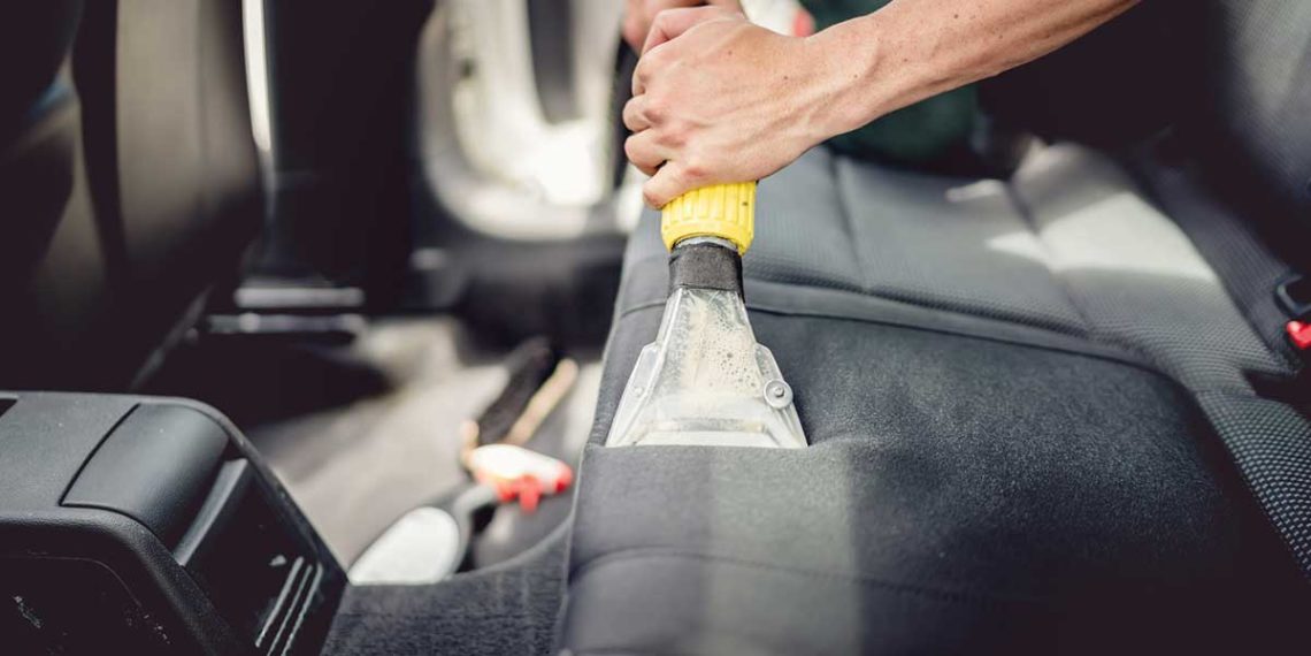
Could you estimate how much farther the spot at pixel <1206, 69> is from the camera than the yellow tool handle at <712, 215> in mm? Reply in plain English.
=> The distance from the camera to the spot at pixel <1206, 69> exceeds that to the yellow tool handle at <712, 215> by 237 millimetres.
Work out whether the spot at pixel <1189, 344> or the upholstery cleaning tool at <708, 340> is the more distant one. Reply in plain English.
=> Seen from the camera, of the spot at pixel <1189, 344> and the upholstery cleaning tool at <708, 340> the further one is the spot at pixel <1189, 344>.
Could you check which is nearer to the camera, the spot at pixel <108, 552> or the spot at pixel <123, 21>? Reply in plain English.
=> Between the spot at pixel <108, 552> and the spot at pixel <123, 21>, the one closer to the camera is the spot at pixel <108, 552>.
Measure the straight-line distance from the spot at pixel <123, 21> to the yellow tool handle at <712, 215>. (Unit: mm) Reply in plain English.
=> The real-world distance between the spot at pixel <123, 21> and the yellow tool handle at <712, 215> is approximately 464 millimetres.
Report the point-to-point distance between the upholstery cleaning tool at <708, 340> and the spot at pixel <108, 552>. (Unit: mm) Reply in plain English.
=> Measured point to point, the upholstery cleaning tool at <708, 340> and the spot at pixel <108, 552> are 351 millimetres apart.
